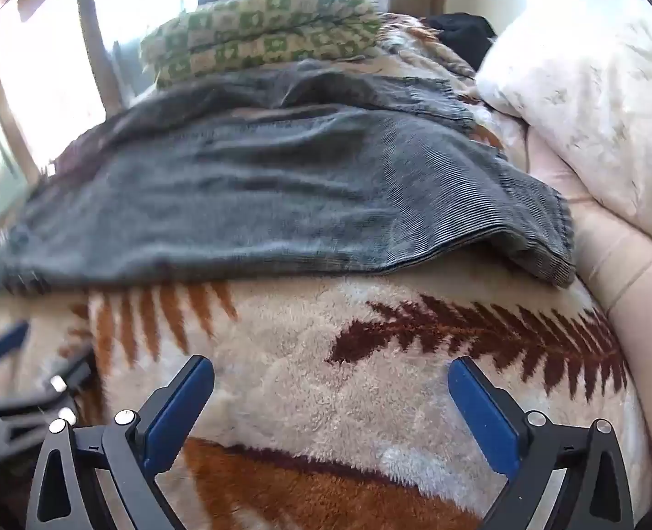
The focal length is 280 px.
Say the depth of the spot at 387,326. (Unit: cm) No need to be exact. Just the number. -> 12
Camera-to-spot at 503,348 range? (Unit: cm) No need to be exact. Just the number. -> 12
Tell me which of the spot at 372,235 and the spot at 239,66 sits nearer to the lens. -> spot at 372,235
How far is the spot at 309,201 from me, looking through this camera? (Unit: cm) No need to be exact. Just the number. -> 16
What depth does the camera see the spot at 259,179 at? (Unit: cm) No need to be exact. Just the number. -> 16
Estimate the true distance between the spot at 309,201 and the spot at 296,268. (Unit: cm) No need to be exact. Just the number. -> 4
